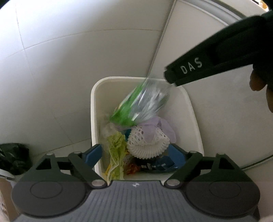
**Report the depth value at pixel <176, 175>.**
Looks like 6.5 cm.

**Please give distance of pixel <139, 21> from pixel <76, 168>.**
Estimated: 30.8 cm.

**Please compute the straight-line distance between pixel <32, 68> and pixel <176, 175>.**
34.0 cm

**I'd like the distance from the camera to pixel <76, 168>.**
It's about 6.9 cm away.

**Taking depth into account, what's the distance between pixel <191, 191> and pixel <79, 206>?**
They're about 5.2 cm apart.

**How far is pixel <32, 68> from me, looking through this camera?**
About 20.9 cm.

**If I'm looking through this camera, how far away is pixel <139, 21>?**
I'd estimate 23.7 cm.

